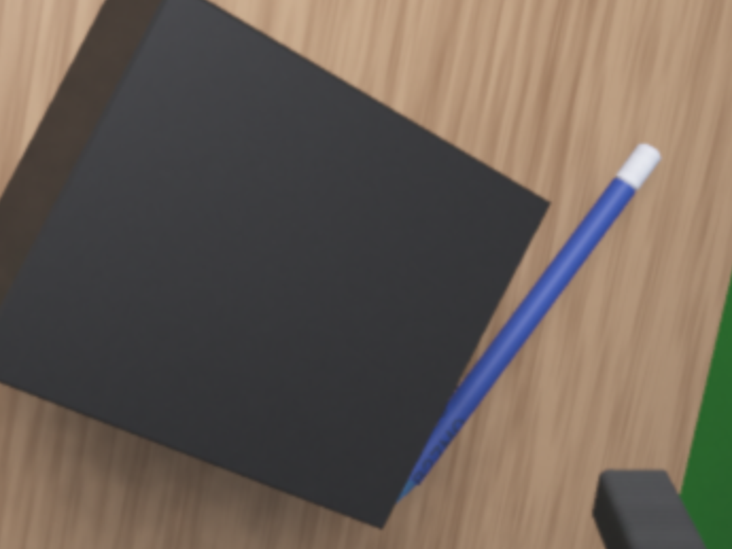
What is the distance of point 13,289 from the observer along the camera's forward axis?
0.152m

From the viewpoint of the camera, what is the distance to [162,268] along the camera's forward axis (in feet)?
0.528

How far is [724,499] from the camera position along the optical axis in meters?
0.355

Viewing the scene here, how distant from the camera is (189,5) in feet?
0.496

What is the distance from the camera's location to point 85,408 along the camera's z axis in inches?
6.37

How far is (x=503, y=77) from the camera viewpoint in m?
0.277

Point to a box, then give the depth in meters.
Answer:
[242,257], 0.166 meters

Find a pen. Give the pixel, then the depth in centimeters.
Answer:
(535, 308), 29.2 centimeters

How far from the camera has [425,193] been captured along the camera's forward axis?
178 mm

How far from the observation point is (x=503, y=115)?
28.0cm
